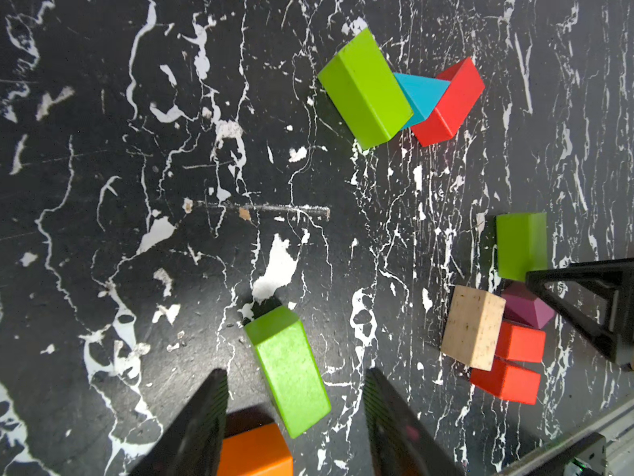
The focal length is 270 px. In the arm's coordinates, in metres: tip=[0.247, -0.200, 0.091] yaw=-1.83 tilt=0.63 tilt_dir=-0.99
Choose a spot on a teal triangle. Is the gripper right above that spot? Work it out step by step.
Teal triangle: pixel (423, 90)
Spot straight below the gripper: (243, 319)
Offset right in the picture ≈ 0.118 m
Offset up in the picture ≈ 0.140 m
Picture right, in the arm's axes = (cos(yaw), sin(yaw)) = (cos(-1.83), sin(-1.83)) = (-0.256, -0.967)
Picture up, in the arm's axes = (-sin(yaw), cos(yaw)) = (0.967, -0.256)
Move = offset right × picture right + offset up × picture up = 0.118 × (-0.256, -0.967) + 0.140 × (0.967, -0.256) = (0.105, -0.150) m
Target = tip + move = (0.247, -0.200) + (0.105, -0.150) = (0.352, -0.350) m
Distance to move = √(0.105² + (-0.150)²) = 0.183 m
Lined up (within 0.02 m)? 0.183 ≥ 0.02, so no
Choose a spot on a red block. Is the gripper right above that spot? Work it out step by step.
Red block: pixel (436, 129)
Spot straight below the gripper: (243, 319)
Offset right in the picture ≈ 0.143 m
Offset up in the picture ≈ 0.121 m
Picture right, in the arm's axes = (cos(yaw), sin(yaw)) = (cos(-1.83), sin(-1.83)) = (-0.256, -0.967)
Picture up, in the arm's axes = (-sin(yaw), cos(yaw)) = (0.967, -0.256)
Move = offset right × picture right + offset up × picture up = 0.143 × (-0.256, -0.967) + 0.121 × (0.967, -0.256) = (0.080, -0.169) m
Target = tip + move = (0.247, -0.200) + (0.080, -0.169) = (0.327, -0.369) m
Distance to move = √(0.080² + (-0.169)²) = 0.187 m
Lined up (within 0.02 m)? 0.187 ≥ 0.02, so no
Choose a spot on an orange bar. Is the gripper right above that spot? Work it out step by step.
Orange bar: pixel (254, 452)
Spot straight below the gripper: (243, 319)
Offset right in the picture ≈ 0.002 m
Offset up in the picture ≈ -0.069 m
Picture right, in the arm's axes = (cos(yaw), sin(yaw)) = (cos(-1.83), sin(-1.83)) = (-0.256, -0.967)
Picture up, in the arm's axes = (-sin(yaw), cos(yaw)) = (0.967, -0.256)
Move = offset right × picture right + offset up × picture up = 0.002 × (-0.256, -0.967) + (-0.069) × (0.967, -0.256) = (-0.067, 0.016) m
Target = tip + move = (0.247, -0.200) + (-0.067, 0.016) = (0.180, -0.184) m
Distance to move = √((-0.067)² + 0.016²) = 0.069 m
Lined up (within 0.02 m)? 0.069 ≥ 0.02, so no
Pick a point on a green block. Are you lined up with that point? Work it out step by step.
Green block: pixel (357, 78)
Spot straight below the gripper: (243, 319)
Offset right in the picture ≈ 0.063 m
Offset up in the picture ≈ 0.137 m
Picture right, in the arm's axes = (cos(yaw), sin(yaw)) = (cos(-1.83), sin(-1.83)) = (-0.256, -0.967)
Picture up, in the arm's axes = (-sin(yaw), cos(yaw)) = (0.967, -0.256)
Move = offset right × picture right + offset up × picture up = 0.063 × (-0.256, -0.967) + 0.137 × (0.967, -0.256) = (0.116, -0.096) m
Target = tip + move = (0.247, -0.200) + (0.116, -0.096) = (0.363, -0.296) m
Distance to move = √(0.116² + (-0.096)²) = 0.151 m
Lined up (within 0.02 m)? 0.151 ≥ 0.02, so no
